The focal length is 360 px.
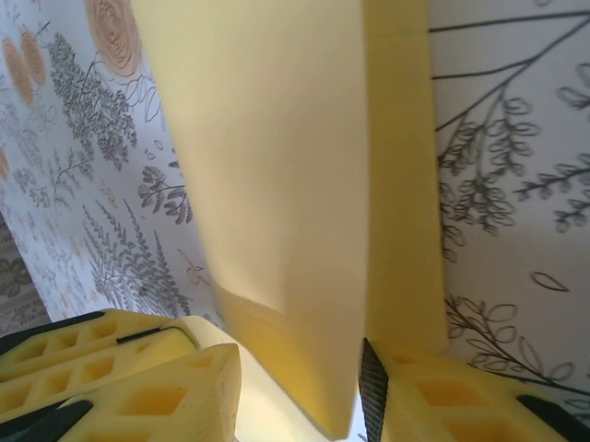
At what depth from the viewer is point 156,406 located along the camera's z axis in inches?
2.77

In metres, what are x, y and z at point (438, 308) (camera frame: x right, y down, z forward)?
(0.032, 0.020, 0.081)

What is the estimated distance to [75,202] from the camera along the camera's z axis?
0.241 metres

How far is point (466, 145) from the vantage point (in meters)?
0.065

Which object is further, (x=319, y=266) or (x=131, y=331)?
(x=131, y=331)

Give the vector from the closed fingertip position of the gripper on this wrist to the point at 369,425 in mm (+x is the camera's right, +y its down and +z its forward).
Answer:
(16, 13, -9)

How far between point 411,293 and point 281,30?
6.6 centimetres

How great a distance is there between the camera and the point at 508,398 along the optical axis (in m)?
0.061

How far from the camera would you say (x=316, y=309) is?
104mm

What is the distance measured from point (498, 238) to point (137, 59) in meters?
0.128

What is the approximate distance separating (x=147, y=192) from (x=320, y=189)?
10.2cm

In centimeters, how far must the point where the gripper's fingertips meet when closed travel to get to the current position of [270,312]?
2.9

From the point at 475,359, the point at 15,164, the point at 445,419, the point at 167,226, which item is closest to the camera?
the point at 445,419

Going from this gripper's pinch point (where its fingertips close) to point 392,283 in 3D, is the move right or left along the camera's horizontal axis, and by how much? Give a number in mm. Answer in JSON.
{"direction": "right", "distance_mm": 21}

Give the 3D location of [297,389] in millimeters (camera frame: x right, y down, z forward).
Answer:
(0, 61, 129)

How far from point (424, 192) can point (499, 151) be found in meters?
0.016

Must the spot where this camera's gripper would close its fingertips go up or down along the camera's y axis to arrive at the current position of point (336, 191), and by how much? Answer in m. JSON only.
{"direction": "up", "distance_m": 0.042}

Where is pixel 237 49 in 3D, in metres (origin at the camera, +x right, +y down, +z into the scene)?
(-0.015, -0.042, 0.088)

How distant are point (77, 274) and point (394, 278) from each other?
318mm

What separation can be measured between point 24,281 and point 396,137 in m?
0.726

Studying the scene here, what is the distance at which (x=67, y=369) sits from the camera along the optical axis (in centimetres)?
11.5

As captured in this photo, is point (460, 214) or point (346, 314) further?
point (346, 314)

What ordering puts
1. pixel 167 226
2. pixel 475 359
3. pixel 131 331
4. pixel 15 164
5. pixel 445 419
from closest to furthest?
pixel 445 419 < pixel 475 359 < pixel 131 331 < pixel 167 226 < pixel 15 164

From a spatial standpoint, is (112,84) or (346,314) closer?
(346,314)

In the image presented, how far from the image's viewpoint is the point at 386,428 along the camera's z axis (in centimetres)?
7.0

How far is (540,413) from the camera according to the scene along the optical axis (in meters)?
0.057

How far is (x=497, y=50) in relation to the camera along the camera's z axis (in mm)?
57
